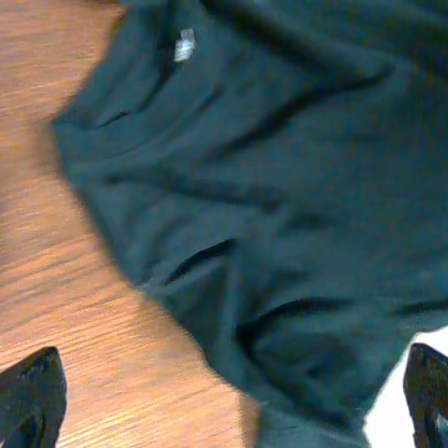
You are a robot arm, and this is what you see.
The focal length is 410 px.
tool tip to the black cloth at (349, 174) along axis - 158 mm
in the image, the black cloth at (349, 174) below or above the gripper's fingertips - above
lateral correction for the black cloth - right
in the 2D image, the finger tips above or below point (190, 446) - above
